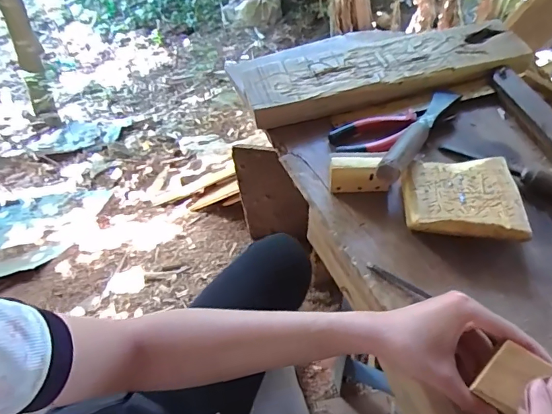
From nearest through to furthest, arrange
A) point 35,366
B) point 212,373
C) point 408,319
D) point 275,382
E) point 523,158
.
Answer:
point 35,366, point 408,319, point 212,373, point 523,158, point 275,382

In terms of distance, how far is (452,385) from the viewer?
1.182 ft

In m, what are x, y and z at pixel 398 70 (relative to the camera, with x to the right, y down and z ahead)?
(0.189, -0.211, 0.645)

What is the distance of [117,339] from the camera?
43.0 cm

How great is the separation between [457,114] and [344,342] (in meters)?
0.405

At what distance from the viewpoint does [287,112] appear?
623 mm

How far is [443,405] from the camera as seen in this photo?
0.397 metres

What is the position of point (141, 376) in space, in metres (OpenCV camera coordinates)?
(-0.132, 0.168, 0.435)

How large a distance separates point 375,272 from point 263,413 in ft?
2.542

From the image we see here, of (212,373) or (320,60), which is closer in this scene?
(212,373)

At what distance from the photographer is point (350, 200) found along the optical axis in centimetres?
54.9

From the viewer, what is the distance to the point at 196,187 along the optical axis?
1.911 metres

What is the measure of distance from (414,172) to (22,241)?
1805mm

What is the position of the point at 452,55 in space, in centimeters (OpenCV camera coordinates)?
(28.2, -24.1, 65.8)

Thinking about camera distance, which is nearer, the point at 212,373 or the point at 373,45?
the point at 212,373

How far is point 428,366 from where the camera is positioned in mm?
364

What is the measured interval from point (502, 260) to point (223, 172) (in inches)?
57.01

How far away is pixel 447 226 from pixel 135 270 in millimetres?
1236

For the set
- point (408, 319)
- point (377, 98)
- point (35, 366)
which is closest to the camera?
point (35, 366)

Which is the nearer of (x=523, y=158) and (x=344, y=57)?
(x=523, y=158)

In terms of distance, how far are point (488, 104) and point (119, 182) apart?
2.362m

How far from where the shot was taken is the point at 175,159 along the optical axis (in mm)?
2803

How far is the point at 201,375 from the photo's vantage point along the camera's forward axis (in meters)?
0.446
